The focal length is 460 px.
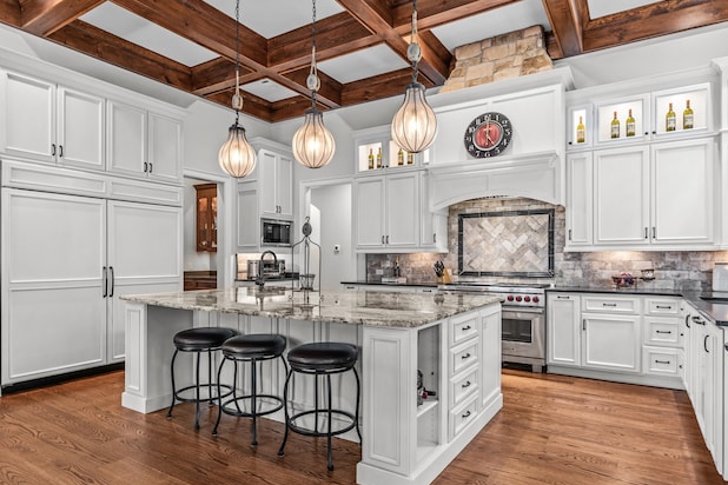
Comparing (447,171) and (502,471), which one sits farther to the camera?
(447,171)

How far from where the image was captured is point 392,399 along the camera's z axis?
2330 mm

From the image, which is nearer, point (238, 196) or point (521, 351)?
point (521, 351)

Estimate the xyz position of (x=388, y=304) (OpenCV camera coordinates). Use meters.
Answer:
(0.16, 0.40, 3.00)

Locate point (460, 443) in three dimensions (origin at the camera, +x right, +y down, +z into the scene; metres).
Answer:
(0.59, 1.23, 2.81)

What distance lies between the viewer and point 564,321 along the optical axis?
180 inches

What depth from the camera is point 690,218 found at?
4.19m

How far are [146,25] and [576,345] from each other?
522 centimetres

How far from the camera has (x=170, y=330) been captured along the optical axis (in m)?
3.68

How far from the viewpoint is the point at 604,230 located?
4575 millimetres

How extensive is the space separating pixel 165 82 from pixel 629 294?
5417 millimetres

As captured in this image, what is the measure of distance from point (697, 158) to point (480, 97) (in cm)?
211

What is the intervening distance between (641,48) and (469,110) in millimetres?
1707

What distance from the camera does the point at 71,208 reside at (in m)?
4.34

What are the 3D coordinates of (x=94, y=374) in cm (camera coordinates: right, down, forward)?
(-266, 131, 459)

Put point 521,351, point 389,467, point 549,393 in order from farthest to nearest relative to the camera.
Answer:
point 521,351 → point 549,393 → point 389,467

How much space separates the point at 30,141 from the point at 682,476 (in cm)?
536

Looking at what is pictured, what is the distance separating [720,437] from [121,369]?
196 inches

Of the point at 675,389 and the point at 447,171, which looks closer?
the point at 675,389

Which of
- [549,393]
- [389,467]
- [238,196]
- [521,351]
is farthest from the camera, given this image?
[238,196]

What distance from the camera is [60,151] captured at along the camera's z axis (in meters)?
4.27

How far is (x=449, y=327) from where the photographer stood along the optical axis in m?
2.71

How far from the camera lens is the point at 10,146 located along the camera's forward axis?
3.92m
